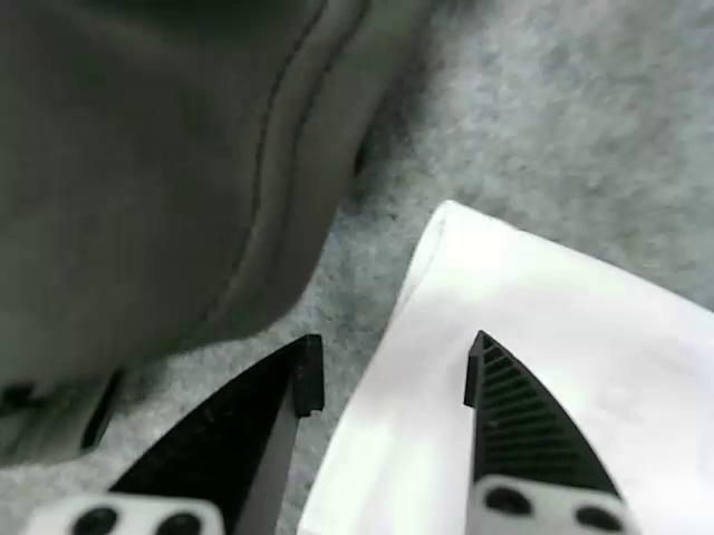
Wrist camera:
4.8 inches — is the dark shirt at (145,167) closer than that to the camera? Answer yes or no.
Yes
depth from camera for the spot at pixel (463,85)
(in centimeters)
12.3 centimeters
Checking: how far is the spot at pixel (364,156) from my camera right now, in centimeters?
12.6 centimeters
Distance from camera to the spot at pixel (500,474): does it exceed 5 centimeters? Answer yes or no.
Yes
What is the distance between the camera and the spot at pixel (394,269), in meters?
0.134 meters
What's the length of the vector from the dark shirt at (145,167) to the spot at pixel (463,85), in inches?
3.5 inches
